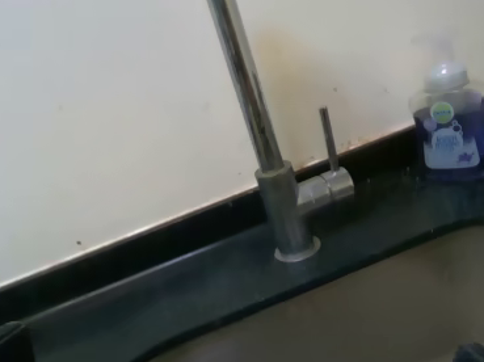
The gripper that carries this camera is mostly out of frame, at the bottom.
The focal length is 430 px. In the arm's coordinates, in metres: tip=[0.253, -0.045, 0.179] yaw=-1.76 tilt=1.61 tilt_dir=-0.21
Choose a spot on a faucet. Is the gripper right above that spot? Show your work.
Faucet: at (285, 209)
Spot straight below the gripper: below the picture
Offset right in the picture ≈ -0.005 m
Offset up in the picture ≈ 0.307 m
Picture right, in the arm's axes = (cos(yaw), sin(yaw)) = (cos(-1.76), sin(-1.76)) = (-0.188, -0.982)
Picture up, in the arm's axes = (-sin(yaw), cos(yaw)) = (0.982, -0.188)
Move = offset right × picture right + offset up × picture up = -0.005 × (-0.188, -0.982) + 0.307 × (0.982, -0.188) = (0.302, -0.053) m
New position = tip + move = (0.253, -0.045) + (0.302, -0.053) = (0.555, -0.098) m
Length of the move = √(0.302² + (-0.053)²) = 0.307 m
Lined up (within 0.02 m)? 0.307 ≥ 0.02, so no
